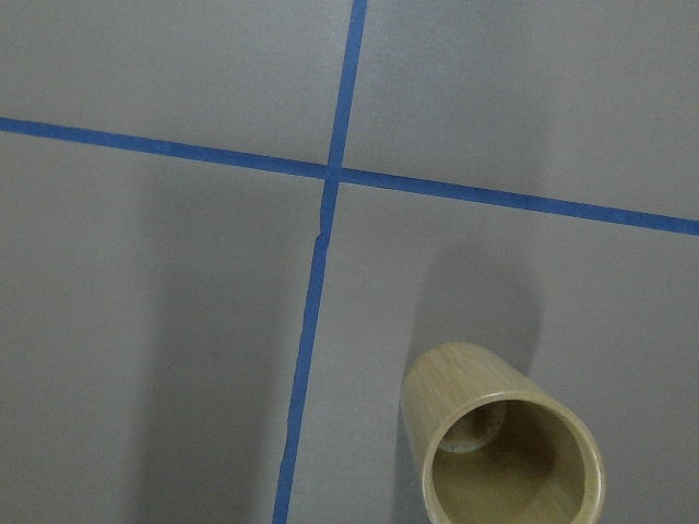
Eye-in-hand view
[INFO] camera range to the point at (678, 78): 34.9 cm
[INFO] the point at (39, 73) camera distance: 35.4 cm
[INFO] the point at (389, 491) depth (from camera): 35.8 cm
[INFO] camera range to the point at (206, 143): 35.4 cm
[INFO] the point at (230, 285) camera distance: 35.6 cm
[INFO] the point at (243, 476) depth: 35.9 cm
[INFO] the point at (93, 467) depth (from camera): 36.0 cm
